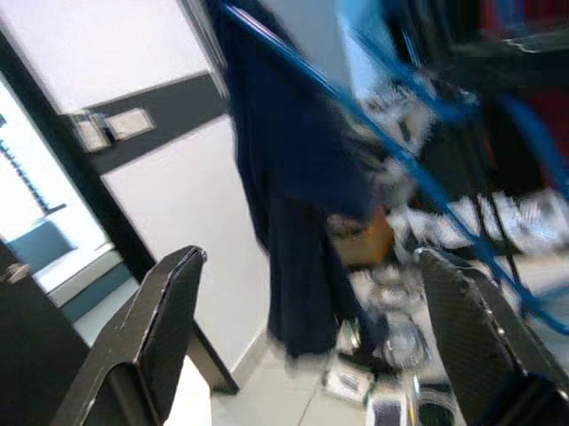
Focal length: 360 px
Prompt: In the actual world, the surface at 462,404 is how far from the surface at 215,363? Answer in cm.
Response: approx. 114.5 centimeters

Prompt: How far into the scene is the surface at 411,380, counting from the camera? Answer in cm.
Response: approx. 97.5 centimeters

Prompt: Along the viewing direction, how far away is the surface at 462,404? Answer in cm.
Response: approx. 8.4 centimeters

Prompt: For this image, is the camera closer to the surface at 215,363 or not, when compared with the surface at 511,401? Yes or no?
Response: no

